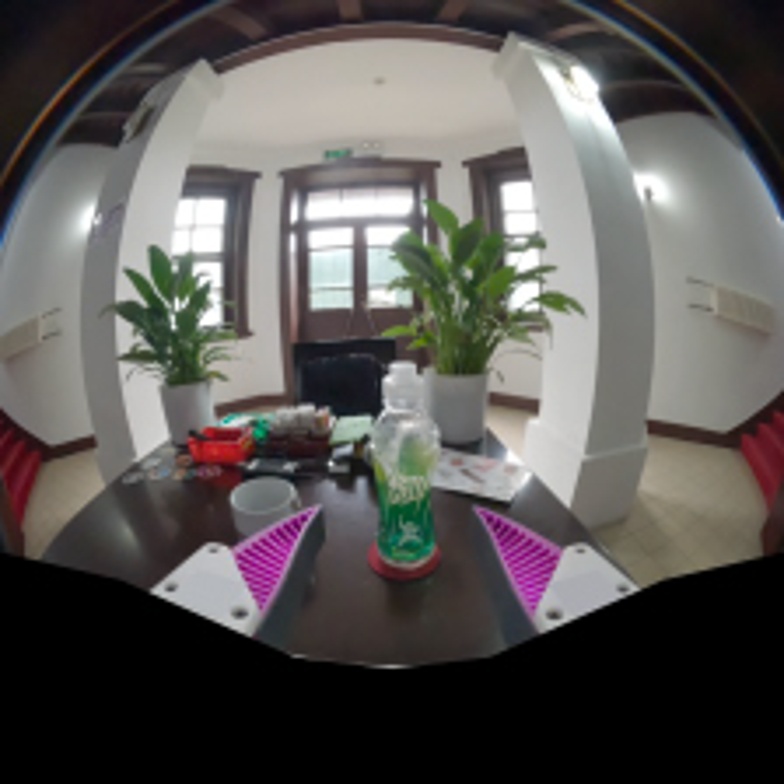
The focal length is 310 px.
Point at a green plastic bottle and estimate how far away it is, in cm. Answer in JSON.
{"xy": [404, 439], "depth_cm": 26.8}
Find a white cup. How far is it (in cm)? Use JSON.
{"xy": [253, 495], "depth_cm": 34.7}
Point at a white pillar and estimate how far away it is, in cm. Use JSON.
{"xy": [589, 442], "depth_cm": 108.3}
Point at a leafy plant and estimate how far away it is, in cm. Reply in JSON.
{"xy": [467, 292], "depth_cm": 66.5}
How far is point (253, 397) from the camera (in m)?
3.481
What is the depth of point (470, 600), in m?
0.261
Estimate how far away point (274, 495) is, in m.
0.358
